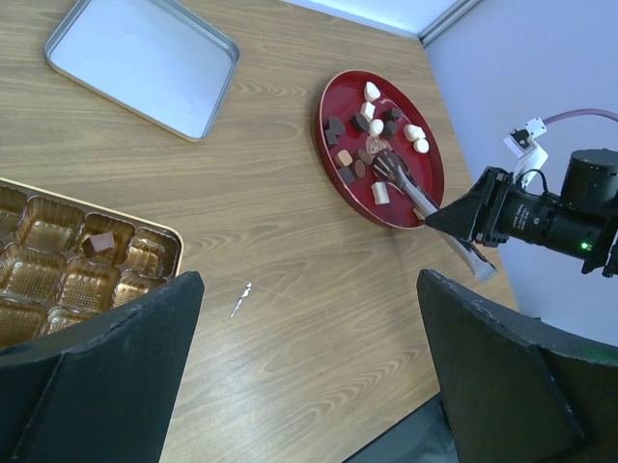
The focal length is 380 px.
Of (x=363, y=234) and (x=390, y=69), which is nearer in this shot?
(x=363, y=234)

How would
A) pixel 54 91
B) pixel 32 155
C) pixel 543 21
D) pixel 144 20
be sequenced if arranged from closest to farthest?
pixel 32 155 → pixel 54 91 → pixel 144 20 → pixel 543 21

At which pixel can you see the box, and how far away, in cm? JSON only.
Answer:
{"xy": [58, 241], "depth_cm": 34.0}

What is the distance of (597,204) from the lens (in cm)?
39.7

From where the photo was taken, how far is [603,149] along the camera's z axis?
0.414 m

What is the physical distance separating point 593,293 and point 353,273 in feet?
1.783

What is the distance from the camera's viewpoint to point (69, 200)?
31.5 centimetres

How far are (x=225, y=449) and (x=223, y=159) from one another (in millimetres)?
334

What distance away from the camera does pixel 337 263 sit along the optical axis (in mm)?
546

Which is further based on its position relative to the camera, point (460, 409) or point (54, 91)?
point (54, 91)

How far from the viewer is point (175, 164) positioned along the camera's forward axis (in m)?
0.444

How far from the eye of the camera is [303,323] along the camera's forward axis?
0.485 metres

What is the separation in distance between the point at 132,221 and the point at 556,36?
0.842 metres

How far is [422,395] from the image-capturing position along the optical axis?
0.570 m

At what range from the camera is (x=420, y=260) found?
0.658 m

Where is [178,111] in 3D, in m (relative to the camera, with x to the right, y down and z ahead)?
(-0.167, -0.153, 0.467)

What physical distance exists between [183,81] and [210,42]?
0.087 meters

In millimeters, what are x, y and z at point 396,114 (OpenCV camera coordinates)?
(156, -224, 699)
